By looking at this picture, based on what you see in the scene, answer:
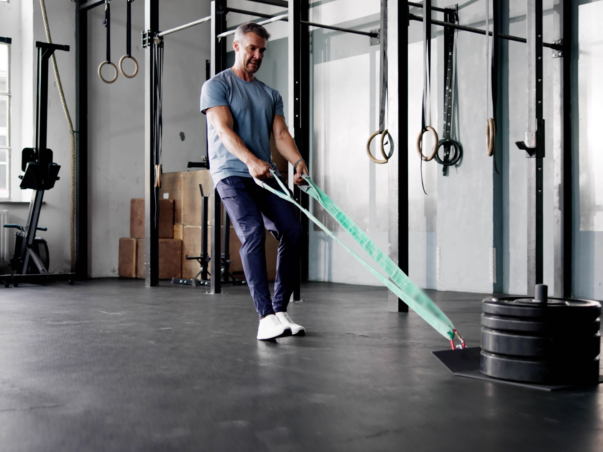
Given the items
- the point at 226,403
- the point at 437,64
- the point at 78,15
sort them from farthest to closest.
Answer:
the point at 78,15, the point at 437,64, the point at 226,403

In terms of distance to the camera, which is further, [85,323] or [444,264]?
[444,264]

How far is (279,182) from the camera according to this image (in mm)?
3168

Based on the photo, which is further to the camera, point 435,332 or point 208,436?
point 435,332

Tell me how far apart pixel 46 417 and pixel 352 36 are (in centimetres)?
644

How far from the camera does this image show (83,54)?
879 cm

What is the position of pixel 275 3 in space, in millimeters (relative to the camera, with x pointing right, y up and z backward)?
(-275, 2411, -7597)

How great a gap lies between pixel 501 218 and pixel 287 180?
6.92 ft

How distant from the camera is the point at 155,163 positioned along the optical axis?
712 centimetres

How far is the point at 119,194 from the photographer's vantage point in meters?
9.15

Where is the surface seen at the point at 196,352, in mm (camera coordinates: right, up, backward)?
(-444, -540, -3004)

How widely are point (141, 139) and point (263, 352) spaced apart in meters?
6.82

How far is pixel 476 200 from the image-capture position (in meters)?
6.25

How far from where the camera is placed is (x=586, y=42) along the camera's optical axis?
5.49 metres

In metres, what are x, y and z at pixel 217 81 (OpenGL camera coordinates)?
(-0.41, 0.71, -3.45)

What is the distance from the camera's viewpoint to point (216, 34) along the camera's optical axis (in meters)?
6.25

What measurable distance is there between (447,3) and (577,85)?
5.44ft

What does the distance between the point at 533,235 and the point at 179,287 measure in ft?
12.9

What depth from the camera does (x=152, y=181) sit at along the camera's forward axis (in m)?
7.13

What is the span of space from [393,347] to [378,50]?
494 cm

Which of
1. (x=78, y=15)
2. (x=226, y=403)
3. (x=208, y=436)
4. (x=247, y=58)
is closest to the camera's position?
(x=208, y=436)

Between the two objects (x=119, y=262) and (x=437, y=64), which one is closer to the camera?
(x=437, y=64)

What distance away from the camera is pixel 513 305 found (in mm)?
2206
